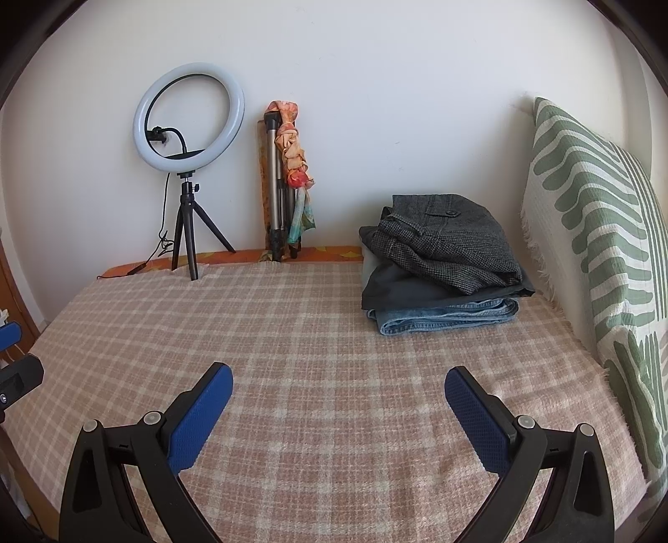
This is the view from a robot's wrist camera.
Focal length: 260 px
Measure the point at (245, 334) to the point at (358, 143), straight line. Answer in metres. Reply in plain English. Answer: The distance is about 0.409 m.
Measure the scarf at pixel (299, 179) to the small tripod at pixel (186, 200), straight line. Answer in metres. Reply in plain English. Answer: The distance is about 0.241 m.
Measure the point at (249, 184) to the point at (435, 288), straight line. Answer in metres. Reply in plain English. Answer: The distance is about 0.432 m.
